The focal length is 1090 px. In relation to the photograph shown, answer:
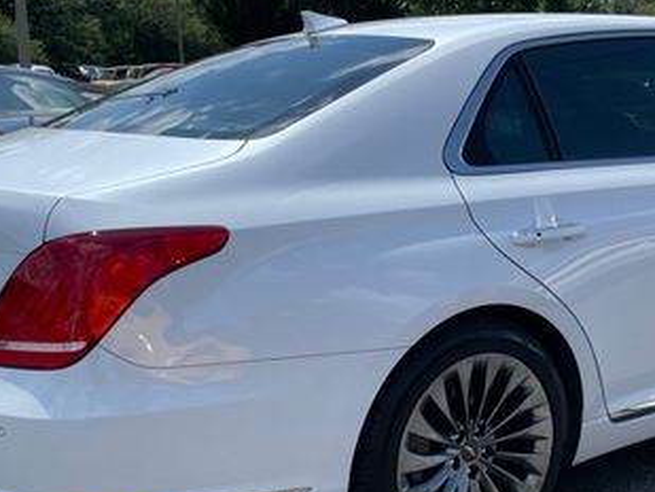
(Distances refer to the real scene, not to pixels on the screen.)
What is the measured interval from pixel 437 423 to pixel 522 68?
117 cm

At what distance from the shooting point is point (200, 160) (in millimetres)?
2912

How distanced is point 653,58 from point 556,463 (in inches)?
59.7

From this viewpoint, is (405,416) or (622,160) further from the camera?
(622,160)

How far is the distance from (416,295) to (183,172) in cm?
68

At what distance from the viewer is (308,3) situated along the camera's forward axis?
158 ft

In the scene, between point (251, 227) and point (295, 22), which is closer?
point (251, 227)

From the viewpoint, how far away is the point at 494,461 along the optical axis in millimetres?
3172

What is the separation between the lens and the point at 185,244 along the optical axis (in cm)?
266

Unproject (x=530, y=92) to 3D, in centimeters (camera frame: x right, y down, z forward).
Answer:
(65, -49, 344)

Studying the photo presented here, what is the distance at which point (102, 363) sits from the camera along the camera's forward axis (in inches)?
103

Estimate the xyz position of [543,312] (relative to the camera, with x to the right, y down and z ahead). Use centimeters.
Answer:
(64, 20, 317)

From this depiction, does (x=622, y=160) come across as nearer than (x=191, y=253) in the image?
No

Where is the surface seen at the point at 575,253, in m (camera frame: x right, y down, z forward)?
(0.75, 0.02, 3.25)

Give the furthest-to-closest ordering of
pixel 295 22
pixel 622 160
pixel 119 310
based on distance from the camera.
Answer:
pixel 295 22
pixel 622 160
pixel 119 310

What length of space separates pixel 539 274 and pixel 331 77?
87 cm

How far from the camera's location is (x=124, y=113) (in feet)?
12.4

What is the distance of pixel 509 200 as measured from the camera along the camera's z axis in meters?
3.17

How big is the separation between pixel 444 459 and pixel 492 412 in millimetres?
210

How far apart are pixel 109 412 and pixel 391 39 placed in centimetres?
161

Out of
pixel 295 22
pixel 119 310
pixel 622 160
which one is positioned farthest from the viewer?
pixel 295 22

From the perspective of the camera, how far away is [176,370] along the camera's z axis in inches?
104

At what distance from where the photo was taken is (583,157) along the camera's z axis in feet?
11.3
